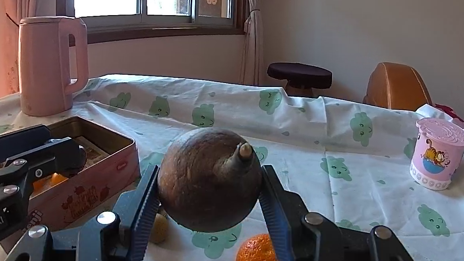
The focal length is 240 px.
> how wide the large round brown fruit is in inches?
1.7 in
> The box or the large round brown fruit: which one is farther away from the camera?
The box
